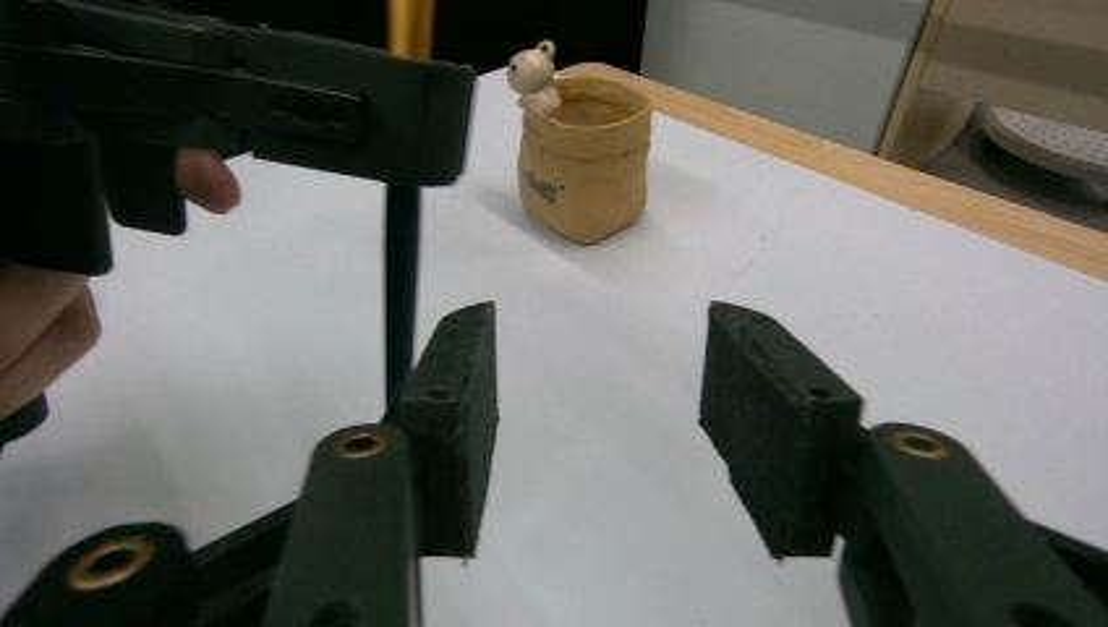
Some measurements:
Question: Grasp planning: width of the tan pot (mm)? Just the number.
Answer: 75

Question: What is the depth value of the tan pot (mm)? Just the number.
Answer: 311

